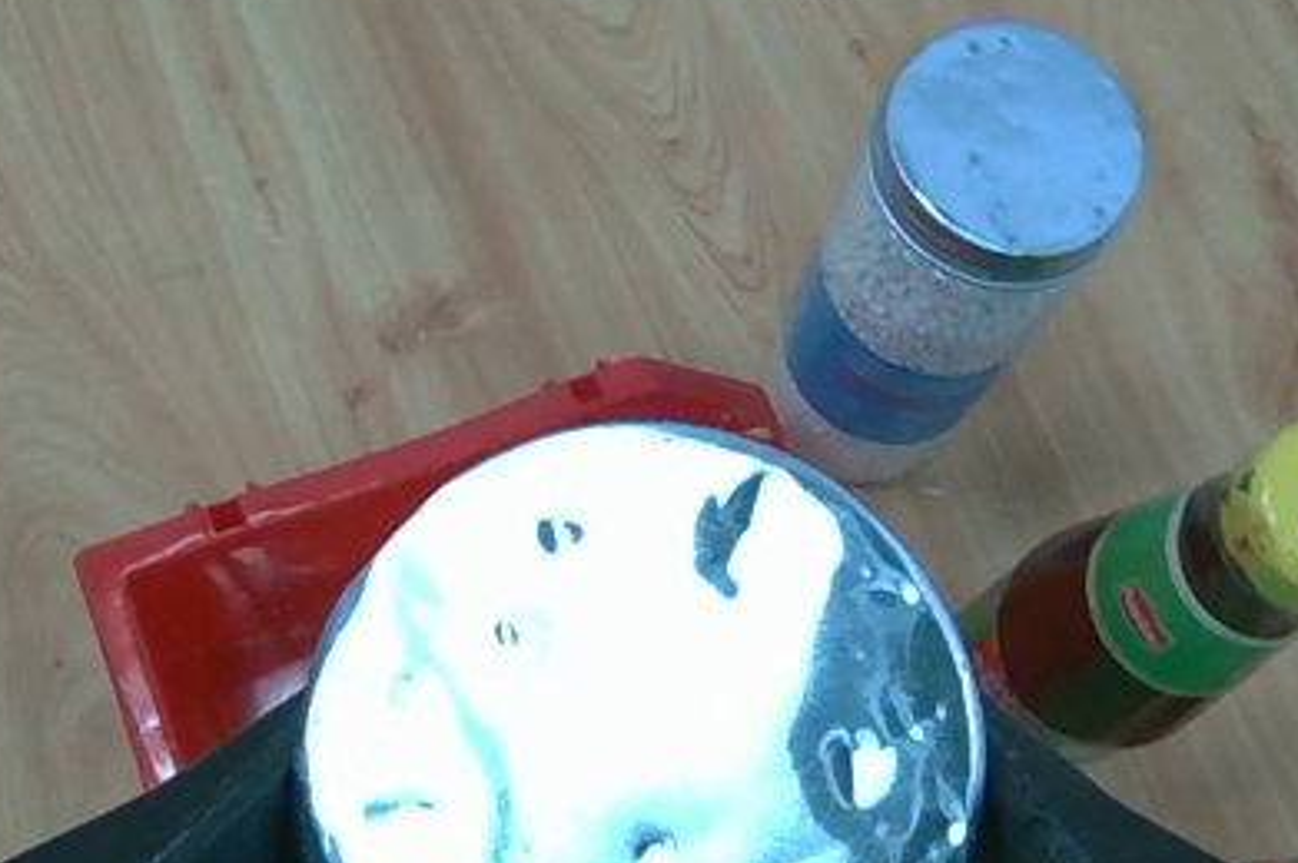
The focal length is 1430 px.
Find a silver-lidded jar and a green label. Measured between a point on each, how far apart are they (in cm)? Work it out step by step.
Silver-lidded jar: at (645, 725), depth: about 11.3 cm
Green label: at (1173, 648), depth: about 27.8 cm
Gap in the image plane: about 9.6 cm
Depth gap = 27.8 - 11.3 = 16.5 cm
Distance = sqrt(gap in the image plane^2 + depth gap^2) = sqrt(9.6^2 + 16.5^2) = 19.1 cm
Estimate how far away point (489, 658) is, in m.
0.114
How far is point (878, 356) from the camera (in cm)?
34.9
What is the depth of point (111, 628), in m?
0.314
